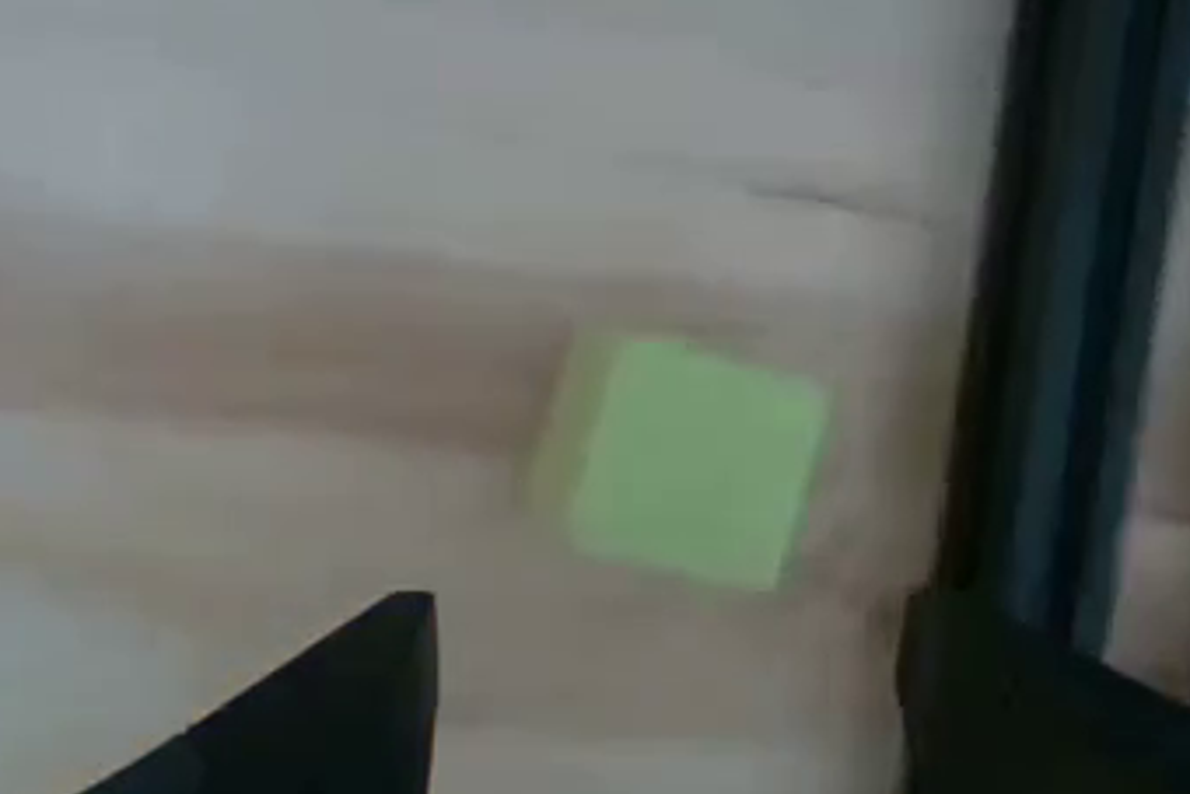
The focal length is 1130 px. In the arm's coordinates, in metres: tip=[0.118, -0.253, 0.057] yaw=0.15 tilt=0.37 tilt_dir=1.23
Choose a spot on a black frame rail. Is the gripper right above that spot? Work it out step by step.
Black frame rail: pixel (1069, 337)
Where the gripper would land: (558, 556)
Gap right in the image ≈ 0.073 m
Gap up in the image ≈ 0.033 m
Image right, in the arm's axes = (cos(yaw), sin(yaw)) = (cos(0.15), sin(0.15)) = (0.989, 0.149)
Image up, in the arm's axes = (-sin(yaw), cos(yaw)) = (-0.149, 0.989)
Move = gap right × image right + gap up × image up = 0.073 × (0.989, 0.149) + 0.033 × (-0.149, 0.989) = (0.067, 0.044) m
Target = tip + move = (0.118, -0.253) + (0.067, 0.044) = (0.185, -0.209) m
Distance to move = √(0.067² + 0.044²) = 0.080 m
Lined up (within 0.02 m)? 0.080 ≥ 0.02, so no
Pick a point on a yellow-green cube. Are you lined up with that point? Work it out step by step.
Yellow-green cube: pixel (680, 459)
Where the gripper would land: (558, 556)
Gap right in the image ≈ 0.011 m
Gap up in the image ≈ 0.017 m
Image right, in the arm's axes = (cos(yaw), sin(yaw)) = (cos(0.15), sin(0.15)) = (0.989, 0.149)
Image up, in the arm's axes = (-sin(yaw), cos(yaw)) = (-0.149, 0.989)
Move = gap right × image right + gap up × image up = 0.011 × (0.989, 0.149) + 0.017 × (-0.149, 0.989) = (0.008, 0.018) m
Target = tip + move = (0.118, -0.253) + (0.008, 0.018) = (0.126, -0.235) m
Distance to move = √(0.008² + 0.018²) = 0.01970 m
Lined up (within 0.02 m)? 0.01970 < 0.02, so yes
